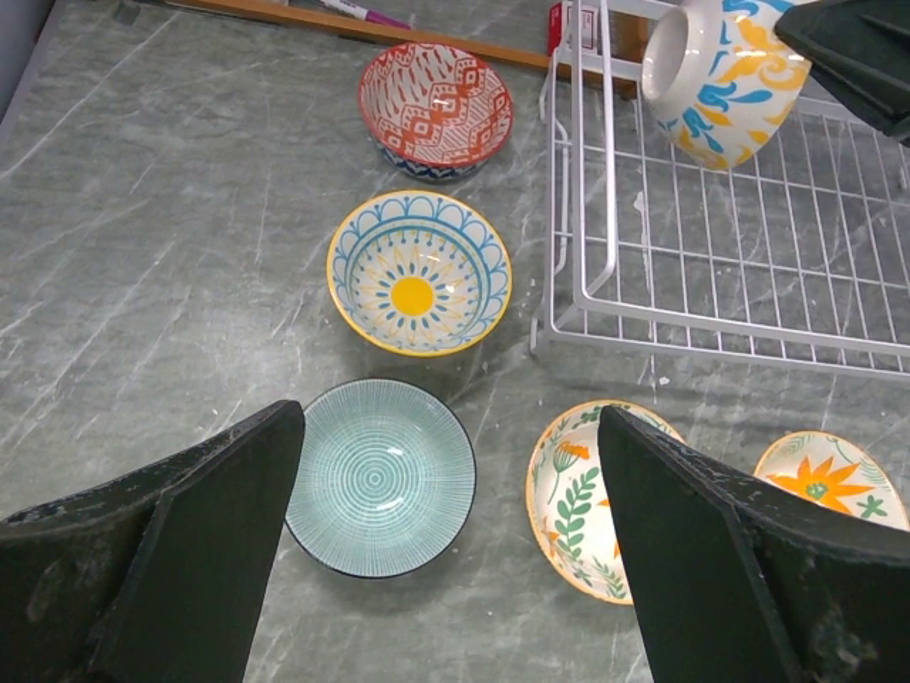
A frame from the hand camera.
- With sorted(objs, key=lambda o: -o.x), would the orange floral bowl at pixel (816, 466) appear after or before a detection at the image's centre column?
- before
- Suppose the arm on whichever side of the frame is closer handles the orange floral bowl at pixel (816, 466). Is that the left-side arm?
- no
